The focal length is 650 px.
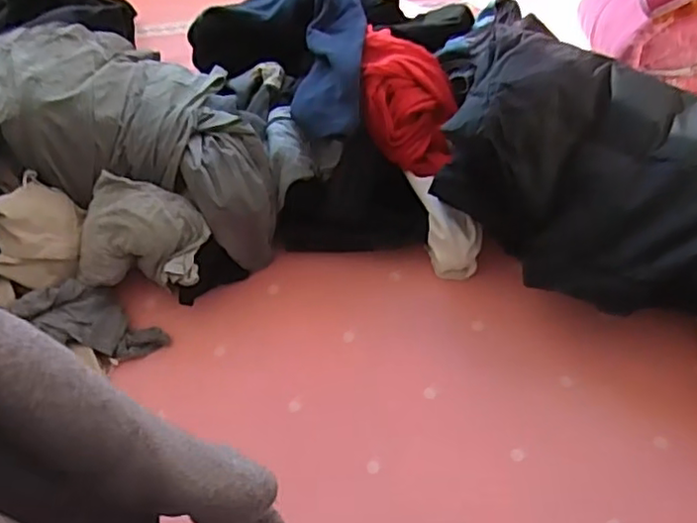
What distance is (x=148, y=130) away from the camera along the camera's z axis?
3.321 ft

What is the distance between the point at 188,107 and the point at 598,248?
666mm

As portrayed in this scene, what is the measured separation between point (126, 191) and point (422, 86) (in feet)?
1.64

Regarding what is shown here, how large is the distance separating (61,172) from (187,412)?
417 millimetres

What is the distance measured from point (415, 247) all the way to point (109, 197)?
49.8 centimetres

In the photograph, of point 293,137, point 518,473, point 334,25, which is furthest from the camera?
point 334,25

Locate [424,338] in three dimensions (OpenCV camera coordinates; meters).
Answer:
(0.122, 0.123, 1.038)

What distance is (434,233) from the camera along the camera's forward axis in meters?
1.04

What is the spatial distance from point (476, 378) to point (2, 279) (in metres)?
0.75

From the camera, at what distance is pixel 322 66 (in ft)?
3.56

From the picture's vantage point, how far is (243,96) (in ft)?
3.59

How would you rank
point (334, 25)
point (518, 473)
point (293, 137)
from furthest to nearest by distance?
point (334, 25) > point (293, 137) > point (518, 473)

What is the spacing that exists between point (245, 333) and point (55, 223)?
33.8 cm

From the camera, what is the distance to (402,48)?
1.06m

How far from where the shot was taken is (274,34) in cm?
117.6

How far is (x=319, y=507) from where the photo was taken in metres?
0.93

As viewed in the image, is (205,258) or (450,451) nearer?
(450,451)

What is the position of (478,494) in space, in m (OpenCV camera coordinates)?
(0.183, 0.327, 0.903)

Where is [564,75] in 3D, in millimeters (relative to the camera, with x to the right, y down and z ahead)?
(324, -278, 961)

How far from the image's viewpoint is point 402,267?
1091 millimetres

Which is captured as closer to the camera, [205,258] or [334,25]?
[205,258]

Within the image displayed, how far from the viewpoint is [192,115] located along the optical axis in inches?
40.28

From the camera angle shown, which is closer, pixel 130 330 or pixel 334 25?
pixel 130 330
